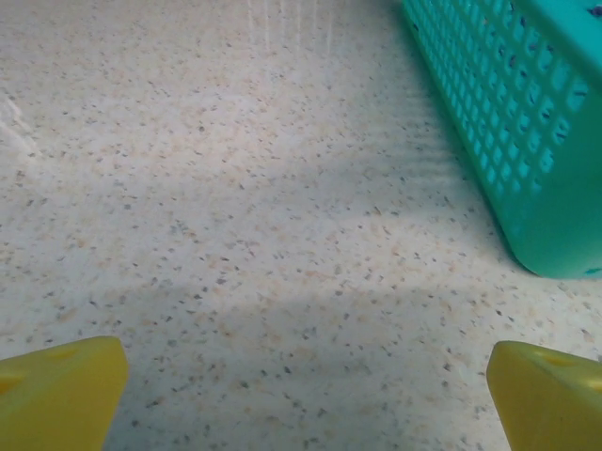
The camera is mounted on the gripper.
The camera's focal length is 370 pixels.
To get the tool pointing straight at the teal basket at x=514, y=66, which way do I go and by how much? A rough figure will do. Tell me briefly.
Roughly 9 centimeters to the right and 6 centimeters up.

Is the teal basket beyond where the jaws end up after a 4.3 centimeters advance along their pointing direction?
Yes

